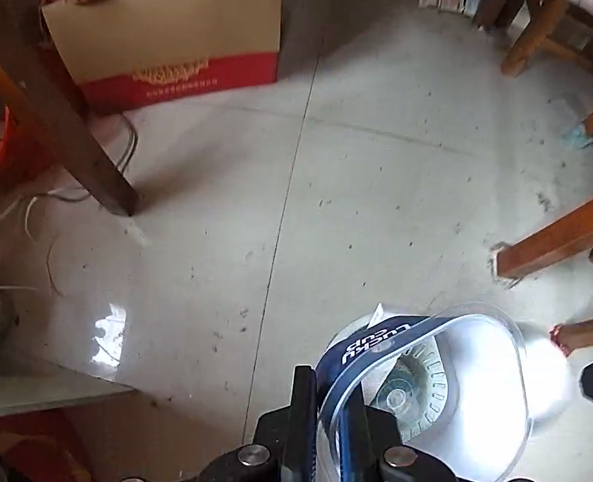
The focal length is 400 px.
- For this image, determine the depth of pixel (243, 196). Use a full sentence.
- From where the picture was taken, pixel (243, 196) is about 664mm away.
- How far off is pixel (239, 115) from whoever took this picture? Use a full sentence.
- The z-distance from the camera to pixel (239, 115) is 717mm.
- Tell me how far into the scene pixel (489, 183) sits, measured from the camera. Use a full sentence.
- Seen from the camera, pixel (489, 183) lies at a depth of 697mm.
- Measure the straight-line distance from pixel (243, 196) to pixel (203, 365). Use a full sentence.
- Measured in 3D, the distance from pixel (243, 196) to pixel (203, 365) is 282mm.
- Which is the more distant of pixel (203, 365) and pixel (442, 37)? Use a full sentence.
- Seen from the camera, of pixel (203, 365) and pixel (442, 37) the further one is pixel (442, 37).
